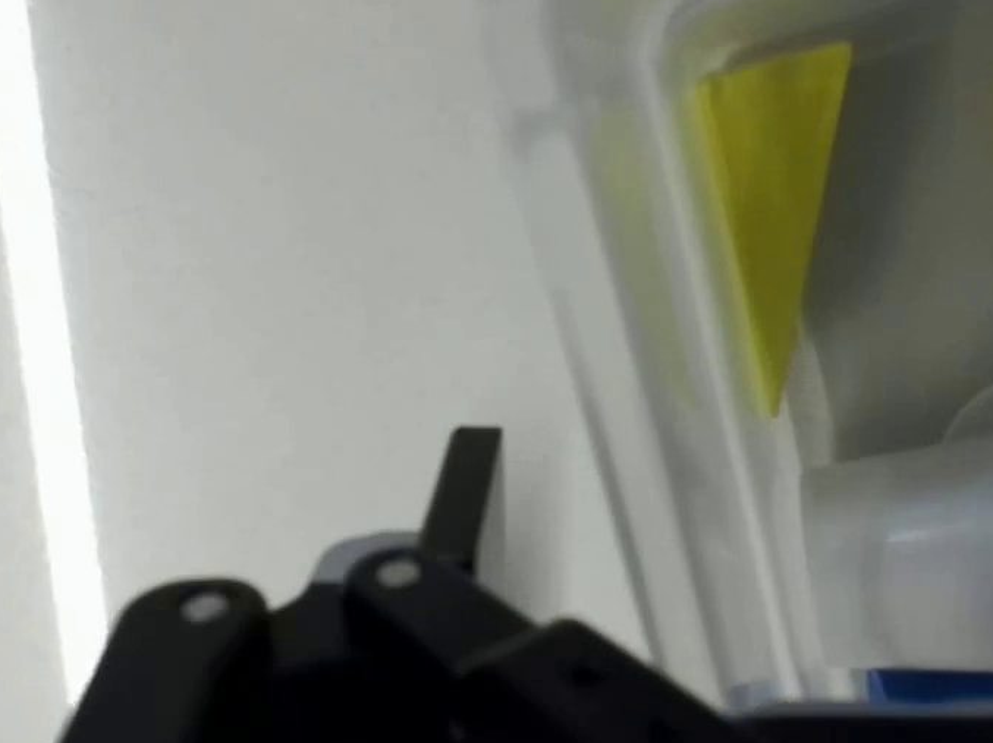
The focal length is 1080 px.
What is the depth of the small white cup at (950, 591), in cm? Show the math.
Physical size ≈ 4.2 cm
Edge pixels: (927, 448), (964, 670)
Size in the image = √((964 - 927)² + (670 - 448)²) = 225 px
Distance = focal length × physical size / size in the image = 1080 × 4.2 / 225 = 20.2 cm
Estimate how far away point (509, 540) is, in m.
0.24
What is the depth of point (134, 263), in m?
0.22
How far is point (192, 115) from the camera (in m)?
0.21
